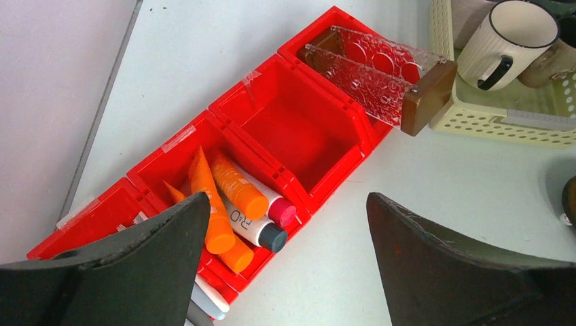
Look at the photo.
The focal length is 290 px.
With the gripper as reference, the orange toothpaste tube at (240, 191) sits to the left.
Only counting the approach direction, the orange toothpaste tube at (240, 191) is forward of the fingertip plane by 9 cm.
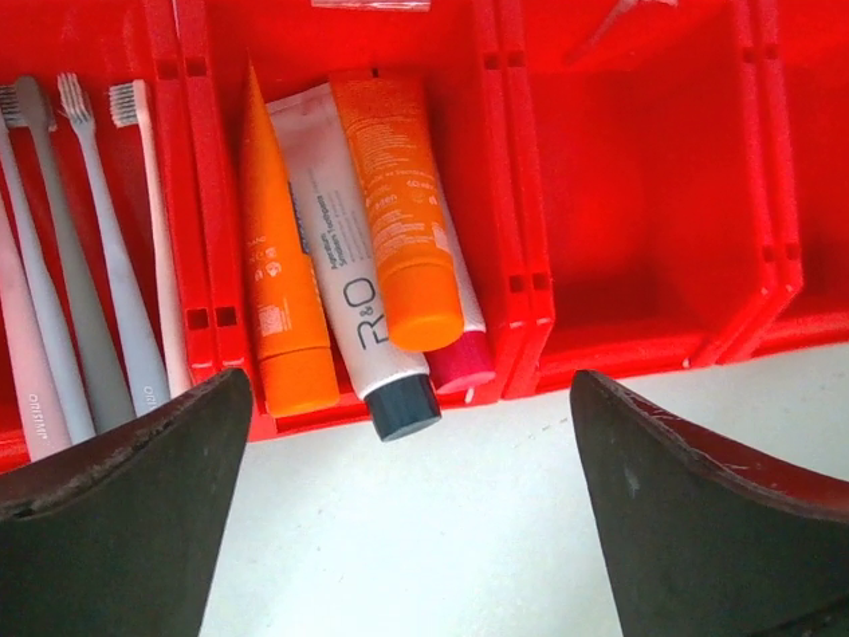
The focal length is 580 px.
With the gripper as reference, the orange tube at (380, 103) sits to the left.
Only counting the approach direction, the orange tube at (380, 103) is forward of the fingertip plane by 16 cm.
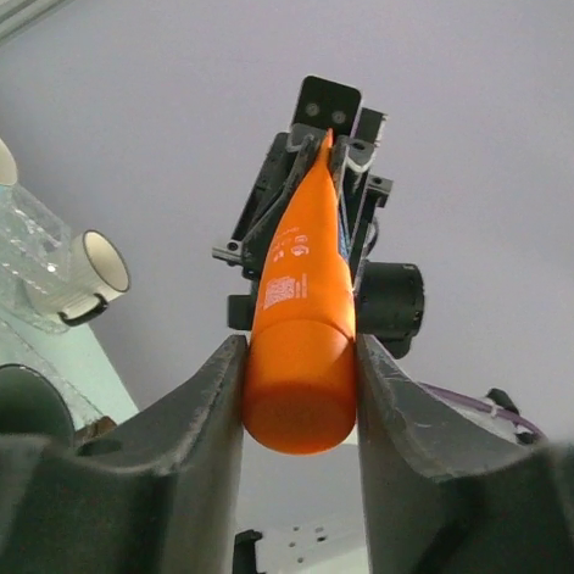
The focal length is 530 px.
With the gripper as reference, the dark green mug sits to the left.
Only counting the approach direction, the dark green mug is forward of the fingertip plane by 11 cm.
